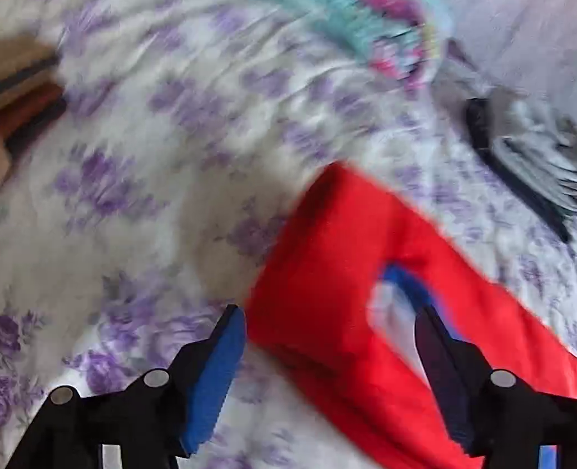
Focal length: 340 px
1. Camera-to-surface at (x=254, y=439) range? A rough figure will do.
12 cm
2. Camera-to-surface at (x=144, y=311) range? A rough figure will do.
13 cm
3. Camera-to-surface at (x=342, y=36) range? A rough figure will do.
41 cm
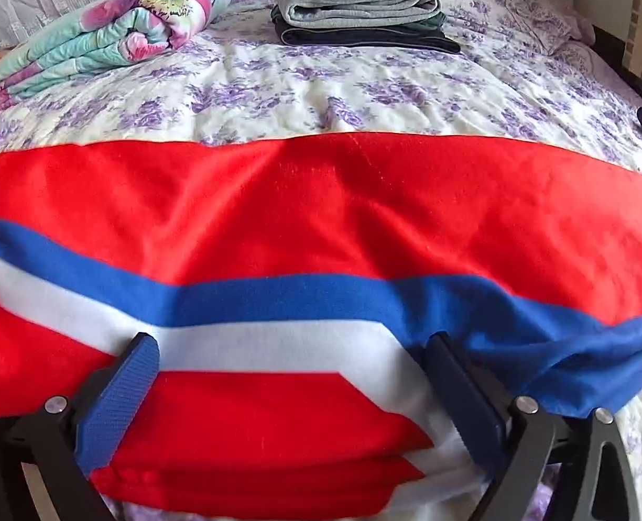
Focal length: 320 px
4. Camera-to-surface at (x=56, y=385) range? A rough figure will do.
7 cm
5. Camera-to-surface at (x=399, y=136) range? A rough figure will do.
16 cm
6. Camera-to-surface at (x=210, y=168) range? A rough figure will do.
14 cm
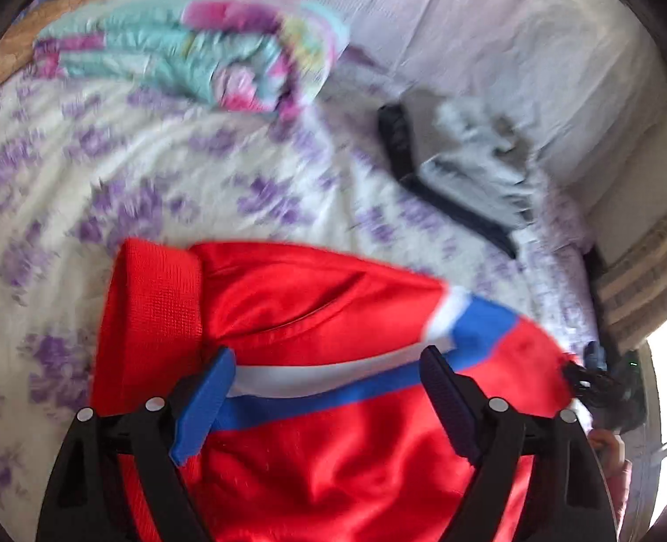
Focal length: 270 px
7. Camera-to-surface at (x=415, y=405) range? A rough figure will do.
14 cm
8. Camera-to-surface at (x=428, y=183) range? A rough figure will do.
30 cm
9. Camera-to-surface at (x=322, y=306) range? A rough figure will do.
15 cm
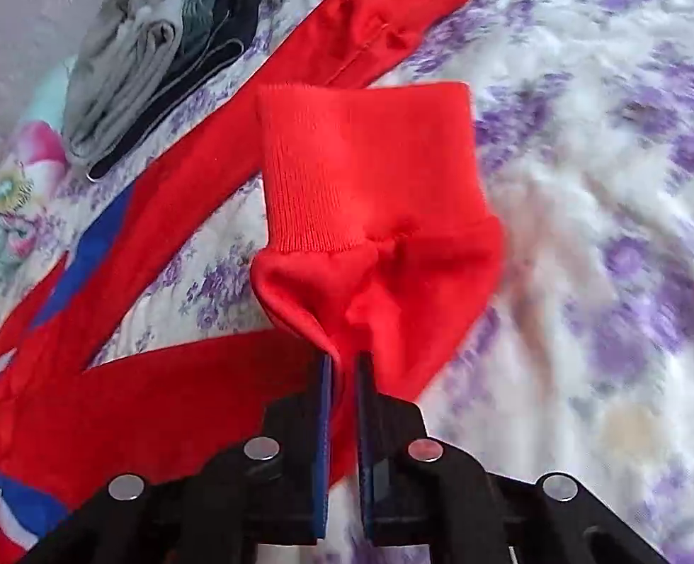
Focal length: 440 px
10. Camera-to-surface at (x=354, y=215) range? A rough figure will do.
13 cm
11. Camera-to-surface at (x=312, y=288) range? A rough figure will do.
13 cm
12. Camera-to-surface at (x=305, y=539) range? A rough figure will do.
7 cm
